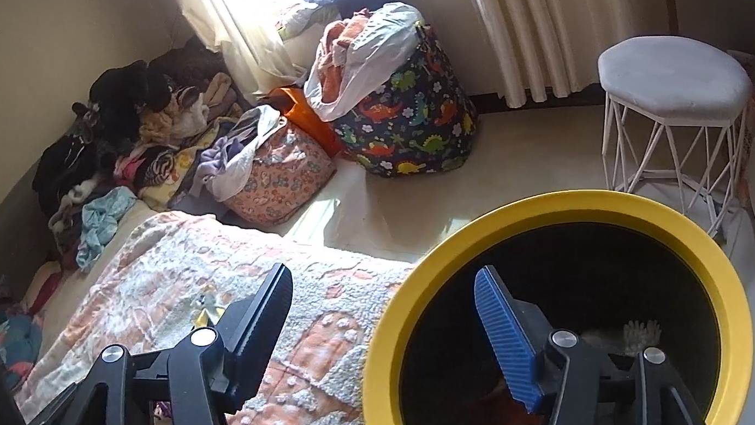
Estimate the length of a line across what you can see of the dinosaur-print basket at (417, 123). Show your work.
True span: about 48.4 cm
Edge pixels: (371, 172), (455, 77)
Apparent span = sqrt((455 - 371)^2 + (172 - 77)^2) = 127 px
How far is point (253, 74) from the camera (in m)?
1.584
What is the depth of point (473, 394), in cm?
24.7
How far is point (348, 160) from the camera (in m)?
1.617
